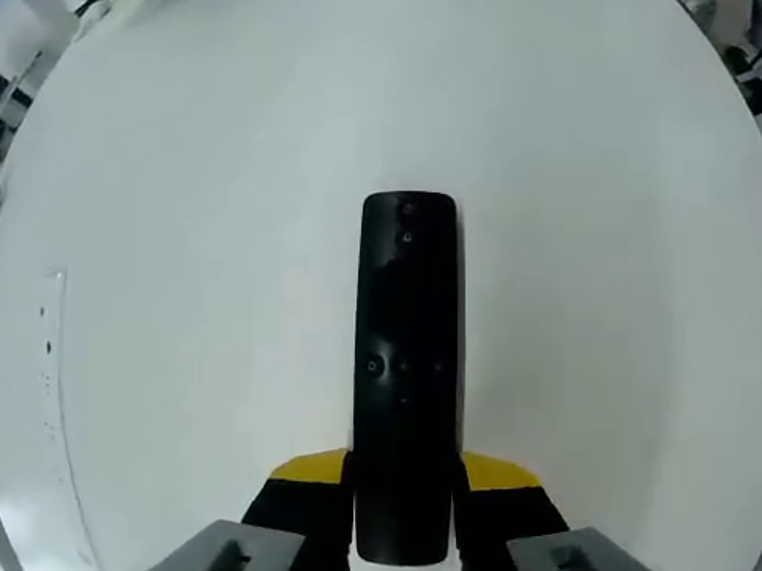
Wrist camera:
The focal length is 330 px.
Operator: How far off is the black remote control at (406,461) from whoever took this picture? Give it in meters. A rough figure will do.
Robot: 0.10m
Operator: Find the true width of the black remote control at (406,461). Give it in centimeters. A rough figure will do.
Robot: 4cm
